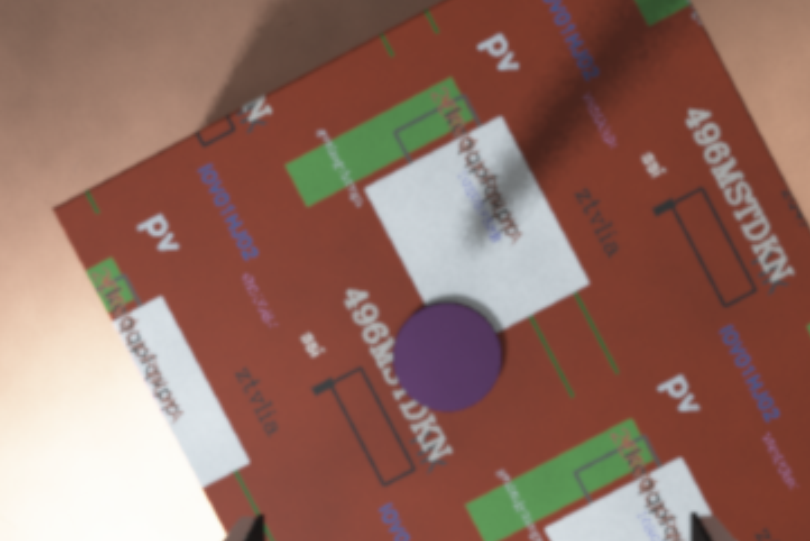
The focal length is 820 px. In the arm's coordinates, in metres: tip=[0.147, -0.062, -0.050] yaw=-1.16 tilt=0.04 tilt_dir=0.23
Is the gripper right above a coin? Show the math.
Coin: at (447, 355)
Going straight down, the gripper lands at: (474, 422)
Gap right in the picture ≈ -0.005 m
Gap up in the picture ≈ 0.015 m
Picture right, in the arm's axes = (cos(yaw), sin(yaw)) = (cos(-1.16), sin(-1.16)) = (0.399, -0.917)
Picture up, in the arm's axes = (-sin(yaw), cos(yaw)) = (0.917, 0.399)
Move = gap right * picture right + gap up * picture up = -0.005 * (0.399, -0.917) + 0.015 * (0.917, 0.399) = (0.012, 0.011) m
Target = tip + move = (0.147, -0.062) + (0.012, 0.011) = (0.159, -0.051) m
Distance to move = sqrt(0.012^2 + 0.011^2) = 0.016 m
Lined up (within 0.02 m)? 0.016 < 0.02, so yes
